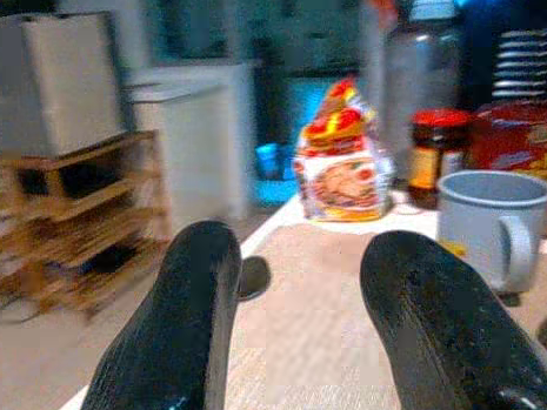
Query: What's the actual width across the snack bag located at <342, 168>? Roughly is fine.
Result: 9 cm
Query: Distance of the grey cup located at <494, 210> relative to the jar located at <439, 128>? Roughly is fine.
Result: 19 cm
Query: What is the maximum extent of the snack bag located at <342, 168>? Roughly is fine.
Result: 14 cm
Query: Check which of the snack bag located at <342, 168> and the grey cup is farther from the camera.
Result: The snack bag
